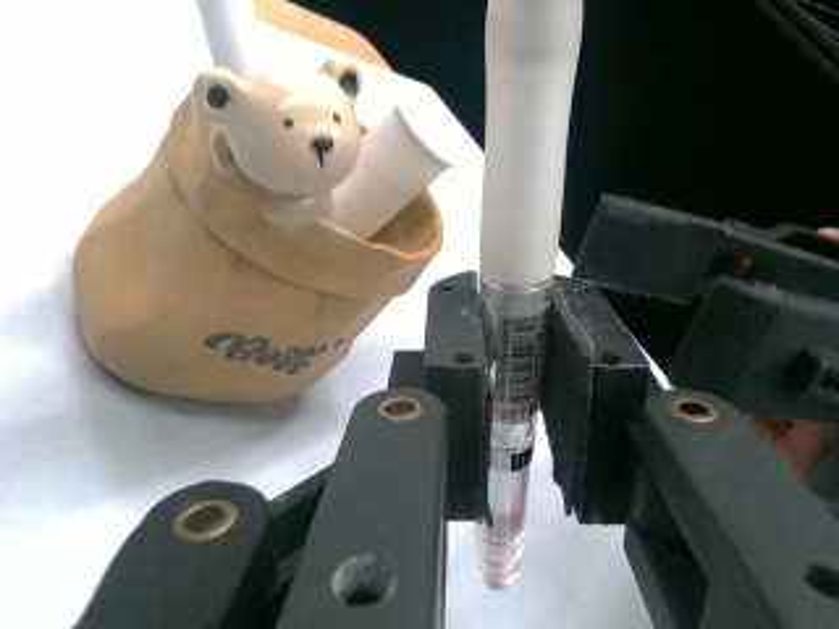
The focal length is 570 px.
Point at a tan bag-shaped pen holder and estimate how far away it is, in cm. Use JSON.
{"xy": [229, 302], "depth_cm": 14.1}
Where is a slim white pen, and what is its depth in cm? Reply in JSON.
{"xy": [533, 27], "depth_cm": 7.7}
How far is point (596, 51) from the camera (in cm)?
110.6
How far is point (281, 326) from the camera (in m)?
0.150
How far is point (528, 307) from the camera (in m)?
0.094
